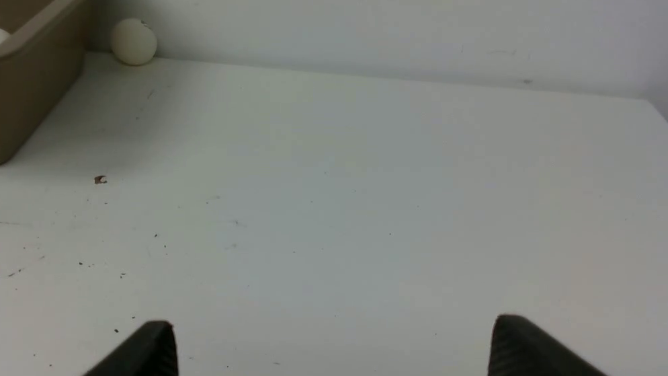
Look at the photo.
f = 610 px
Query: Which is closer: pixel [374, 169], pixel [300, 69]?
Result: pixel [374, 169]
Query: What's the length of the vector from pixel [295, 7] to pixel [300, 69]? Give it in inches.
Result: approx. 2.4 inches
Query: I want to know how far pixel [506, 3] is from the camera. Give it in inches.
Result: approx. 21.7 inches
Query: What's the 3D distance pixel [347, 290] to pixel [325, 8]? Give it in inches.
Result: approx. 12.2 inches
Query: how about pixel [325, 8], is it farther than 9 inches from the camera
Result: yes
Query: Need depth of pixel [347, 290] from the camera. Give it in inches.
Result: approx. 13.4 inches
